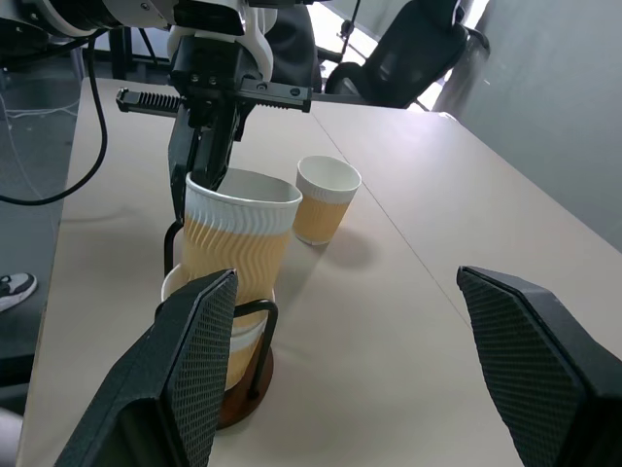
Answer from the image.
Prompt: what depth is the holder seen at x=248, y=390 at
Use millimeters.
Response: It's about 283 mm away.

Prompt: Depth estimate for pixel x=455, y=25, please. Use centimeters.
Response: 110.8 cm or so.

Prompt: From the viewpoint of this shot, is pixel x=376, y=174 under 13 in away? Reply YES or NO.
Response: NO

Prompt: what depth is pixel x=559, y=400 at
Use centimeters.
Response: About 6.4 cm from the camera.

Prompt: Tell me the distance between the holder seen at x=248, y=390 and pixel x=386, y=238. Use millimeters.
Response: 277 mm or so.

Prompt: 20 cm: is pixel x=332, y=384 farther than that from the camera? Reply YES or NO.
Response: YES

